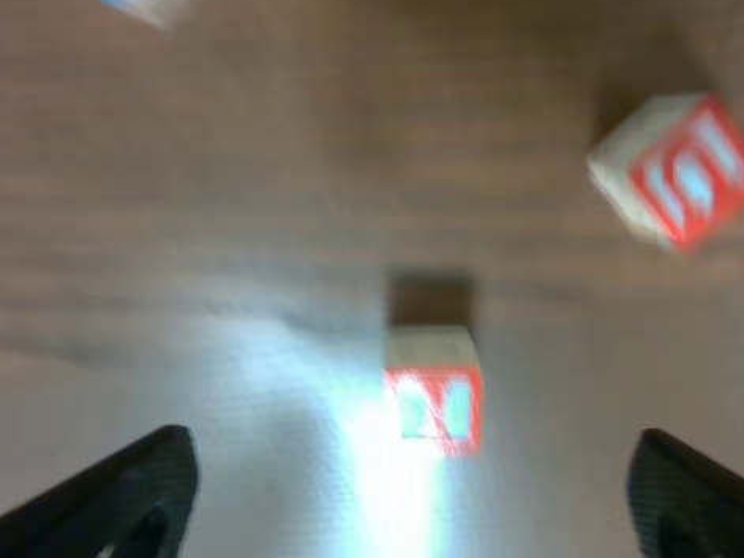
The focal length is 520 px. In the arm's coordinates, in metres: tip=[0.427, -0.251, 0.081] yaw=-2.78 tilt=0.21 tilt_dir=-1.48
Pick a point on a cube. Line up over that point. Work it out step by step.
Cube: at (676, 168)
Spot straight below the gripper: (391, 305)
Error right in the image ≈ 0.077 m
Error up in the image ≈ 0.050 m
Image right, in the arm's axes = (cos(yaw), sin(yaw)) = (cos(-2.78), sin(-2.78)) = (-0.935, -0.354)
Image up, in the arm's axes = (-sin(yaw), cos(yaw)) = (0.354, -0.935)
Move = error right × image right + error up × image up = 0.077 × (-0.935, -0.354) + 0.050 × (0.354, -0.935) = (-0.054, -0.074) m
New position = tip + move = (0.427, -0.251) + (-0.054, -0.074) = (0.373, -0.325) m
Length of the move = √((-0.054)² + (-0.074)²) = 0.092 m
Already lined up (within 0.02 m)? 0.092 ≥ 0.02, so no
